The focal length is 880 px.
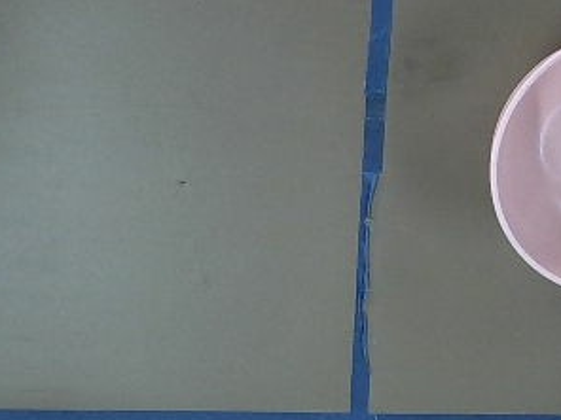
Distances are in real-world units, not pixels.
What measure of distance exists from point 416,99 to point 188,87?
10.7 cm

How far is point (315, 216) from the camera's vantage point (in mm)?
435

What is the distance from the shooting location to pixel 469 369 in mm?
456

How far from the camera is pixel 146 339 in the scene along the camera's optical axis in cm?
45.7

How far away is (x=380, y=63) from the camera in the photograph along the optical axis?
0.41 meters

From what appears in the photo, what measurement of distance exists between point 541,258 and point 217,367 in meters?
0.18

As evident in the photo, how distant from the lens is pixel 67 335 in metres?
0.46

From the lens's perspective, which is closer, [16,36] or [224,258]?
[16,36]

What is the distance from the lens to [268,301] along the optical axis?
449 millimetres

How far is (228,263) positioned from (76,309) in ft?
0.26

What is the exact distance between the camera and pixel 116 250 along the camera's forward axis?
44.4 cm

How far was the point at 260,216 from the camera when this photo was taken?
43.6cm

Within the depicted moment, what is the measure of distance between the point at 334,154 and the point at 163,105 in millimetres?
84

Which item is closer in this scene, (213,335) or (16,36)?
(16,36)

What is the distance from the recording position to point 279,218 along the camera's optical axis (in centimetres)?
43.6

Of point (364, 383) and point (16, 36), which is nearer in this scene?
point (16, 36)

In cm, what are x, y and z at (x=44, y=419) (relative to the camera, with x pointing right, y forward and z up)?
(-12.1, 47.2, -10.9)

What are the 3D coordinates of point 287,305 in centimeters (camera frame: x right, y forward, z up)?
(0.4, 44.9, -4.9)

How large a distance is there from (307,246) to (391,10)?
0.402 feet

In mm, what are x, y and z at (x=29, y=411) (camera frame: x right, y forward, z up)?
(-129, 471, -104)

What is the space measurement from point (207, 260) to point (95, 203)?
60mm
